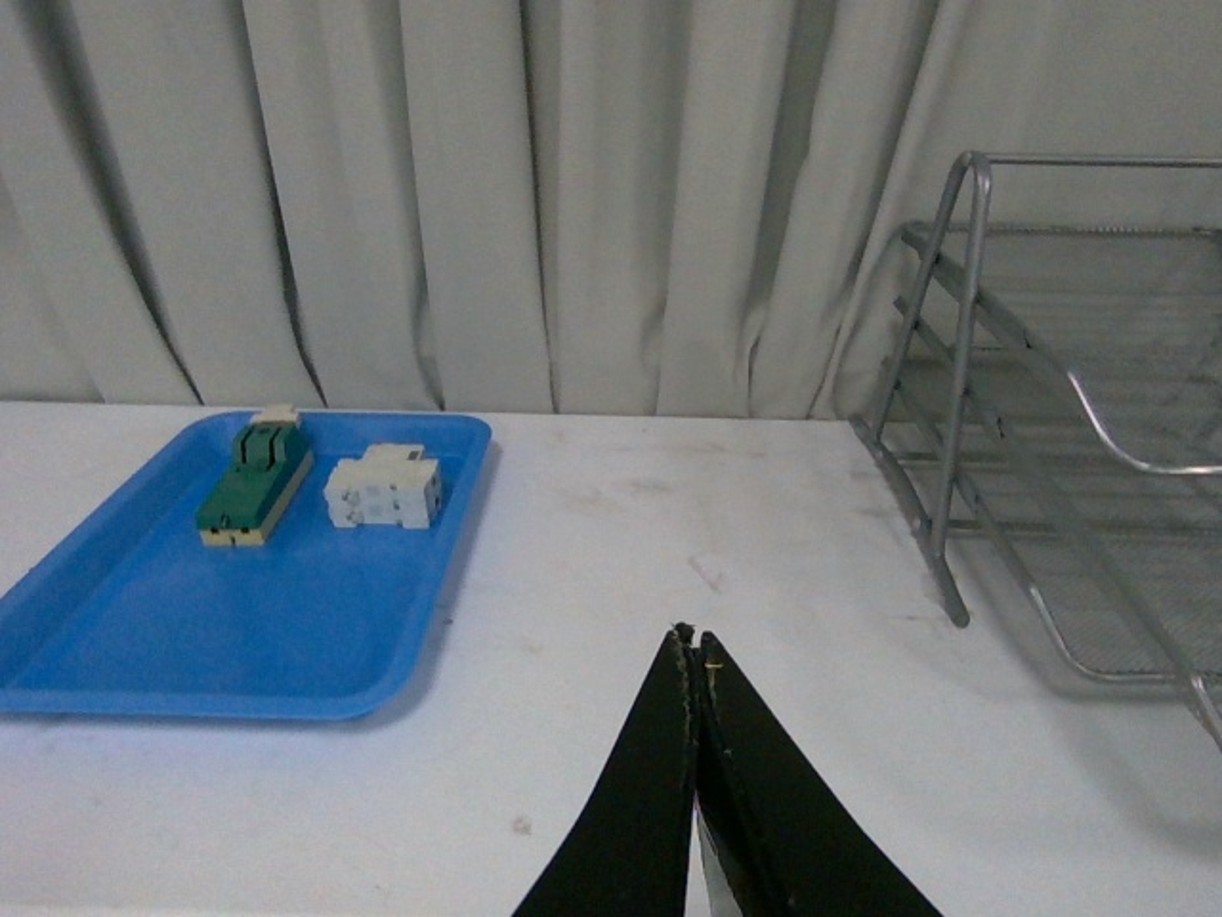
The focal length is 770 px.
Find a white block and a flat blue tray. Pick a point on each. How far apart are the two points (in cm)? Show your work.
White block: at (386, 490), depth ~ 54.4 cm
Flat blue tray: at (134, 652), depth ~ 45.7 cm
Offset in the image plane ~ 16.0 cm
Depth offset = 54.4 - 45.7 = 8.7 cm
Total distance = sqrt(offset in the image plane**2 + depth offset**2) = sqrt(16.0**2 + 8.7**2) = 18.2 cm
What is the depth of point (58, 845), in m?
0.355
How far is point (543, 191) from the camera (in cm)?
58.9
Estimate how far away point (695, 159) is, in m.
0.561
